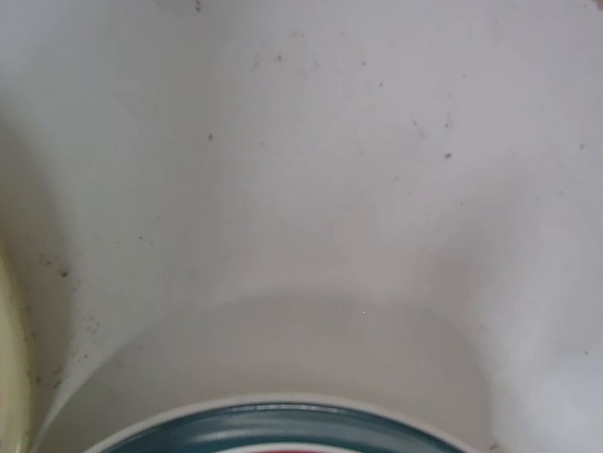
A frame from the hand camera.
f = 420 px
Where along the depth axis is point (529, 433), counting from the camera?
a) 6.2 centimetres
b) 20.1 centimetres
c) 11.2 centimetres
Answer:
c) 11.2 centimetres
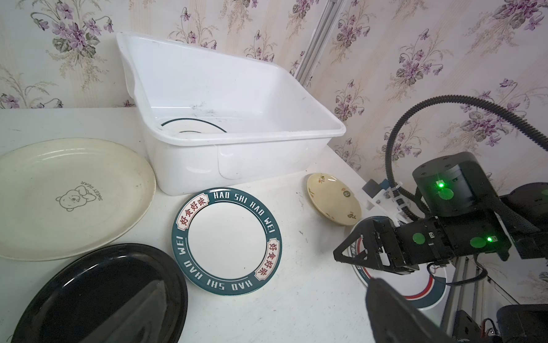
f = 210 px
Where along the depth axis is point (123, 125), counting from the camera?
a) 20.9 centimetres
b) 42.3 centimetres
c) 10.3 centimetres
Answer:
b) 42.3 centimetres
